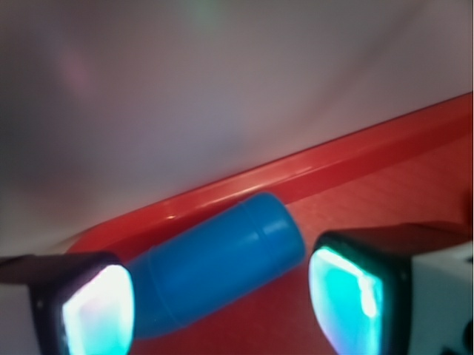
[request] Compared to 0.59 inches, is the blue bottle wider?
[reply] Yes.
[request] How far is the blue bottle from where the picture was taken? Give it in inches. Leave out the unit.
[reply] 3.4
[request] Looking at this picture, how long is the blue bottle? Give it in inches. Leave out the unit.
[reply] 2.6
